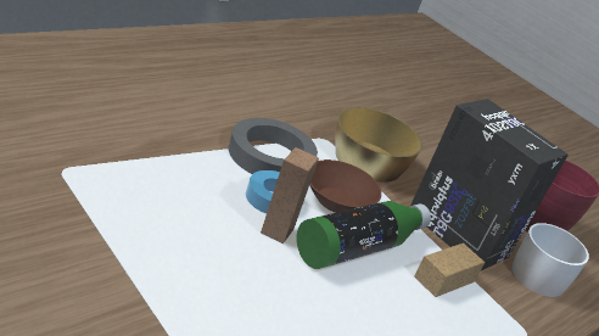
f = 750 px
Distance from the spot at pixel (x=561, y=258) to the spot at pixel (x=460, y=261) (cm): 17.5
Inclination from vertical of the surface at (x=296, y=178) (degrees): 0
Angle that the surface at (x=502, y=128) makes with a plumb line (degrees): 89
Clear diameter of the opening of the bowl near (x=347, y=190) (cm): 9.3
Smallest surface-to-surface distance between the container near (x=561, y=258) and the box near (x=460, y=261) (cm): 6.8
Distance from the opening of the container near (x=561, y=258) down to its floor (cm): 5.2
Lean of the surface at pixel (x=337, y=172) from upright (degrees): 38
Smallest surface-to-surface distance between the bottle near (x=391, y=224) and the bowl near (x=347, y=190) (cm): 0.7
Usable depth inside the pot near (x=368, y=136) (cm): 4.7
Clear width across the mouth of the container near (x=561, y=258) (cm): 7.3
